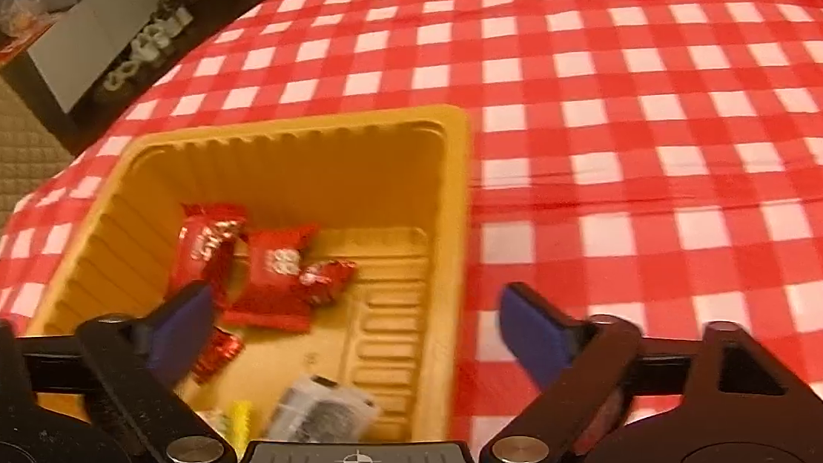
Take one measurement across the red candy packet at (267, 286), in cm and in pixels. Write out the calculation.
Real size ≈ 5.3 cm
Edges: (265, 326), (271, 230)
Size in the image = √((271 - 265)² + (326 - 230)²) = 96 px
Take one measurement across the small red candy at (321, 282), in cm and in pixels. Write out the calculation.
Real size ≈ 2.7 cm
Edges: (299, 285), (349, 280)
Size in the image = √((349 - 299)² + (285 - 280)²) = 50 px
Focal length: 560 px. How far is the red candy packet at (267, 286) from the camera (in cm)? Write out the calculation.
Depth = focal length · real size / size in the image = 560 · 5.3 / 96 = 30.9 cm
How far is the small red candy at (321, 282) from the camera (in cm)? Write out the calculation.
Depth = focal length · real size / size in the image = 560 · 2.7 / 50 = 30.2 cm
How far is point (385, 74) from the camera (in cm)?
43.9
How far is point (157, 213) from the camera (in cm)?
33.5
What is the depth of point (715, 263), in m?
0.240
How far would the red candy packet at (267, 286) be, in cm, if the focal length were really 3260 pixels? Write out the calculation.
Depth = focal length · real size / size in the image = 3260 · 5.3 / 96 = 180.0 cm
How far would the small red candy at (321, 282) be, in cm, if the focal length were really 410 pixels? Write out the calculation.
Depth = focal length · real size / size in the image = 410 · 2.7 / 50 = 22.1 cm
